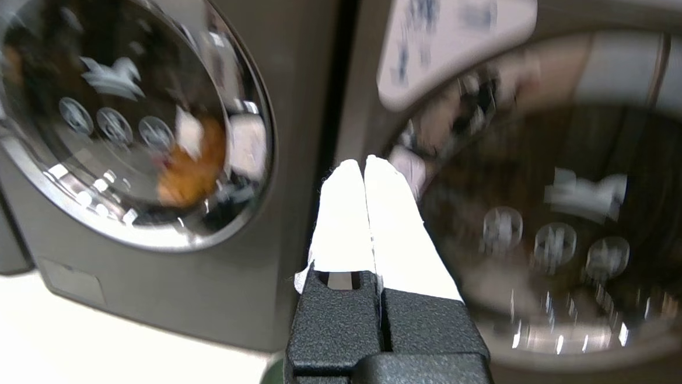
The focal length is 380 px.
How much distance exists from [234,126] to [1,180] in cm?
62.0

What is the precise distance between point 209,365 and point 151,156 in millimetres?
590

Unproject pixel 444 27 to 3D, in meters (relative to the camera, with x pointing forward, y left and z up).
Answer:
(0.448, -0.120, 0.194)

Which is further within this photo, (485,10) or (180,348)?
(180,348)

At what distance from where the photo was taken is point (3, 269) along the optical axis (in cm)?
106.5

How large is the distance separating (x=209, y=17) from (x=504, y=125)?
0.431 metres

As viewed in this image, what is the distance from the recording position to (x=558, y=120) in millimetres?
487

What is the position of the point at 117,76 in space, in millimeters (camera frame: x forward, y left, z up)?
(619, 374, 193)

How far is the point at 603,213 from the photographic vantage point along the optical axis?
0.552 metres

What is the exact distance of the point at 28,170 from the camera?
76.3 cm

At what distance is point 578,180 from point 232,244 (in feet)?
2.017

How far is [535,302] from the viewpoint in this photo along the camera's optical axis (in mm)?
675

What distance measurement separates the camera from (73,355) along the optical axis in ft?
3.134

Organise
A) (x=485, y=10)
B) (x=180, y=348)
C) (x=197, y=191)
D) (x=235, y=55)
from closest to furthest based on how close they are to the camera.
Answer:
1. (x=485, y=10)
2. (x=235, y=55)
3. (x=197, y=191)
4. (x=180, y=348)

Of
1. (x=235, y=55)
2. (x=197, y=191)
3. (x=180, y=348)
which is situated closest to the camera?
(x=235, y=55)

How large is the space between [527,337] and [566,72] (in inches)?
19.50

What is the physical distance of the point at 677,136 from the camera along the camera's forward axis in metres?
0.479

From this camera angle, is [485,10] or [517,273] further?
[517,273]

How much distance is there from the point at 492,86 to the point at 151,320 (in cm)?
98.0

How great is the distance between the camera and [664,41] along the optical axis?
412 millimetres

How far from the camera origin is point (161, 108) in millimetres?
637

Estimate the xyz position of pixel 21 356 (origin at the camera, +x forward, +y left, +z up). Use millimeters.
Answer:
(936, 803, -412)
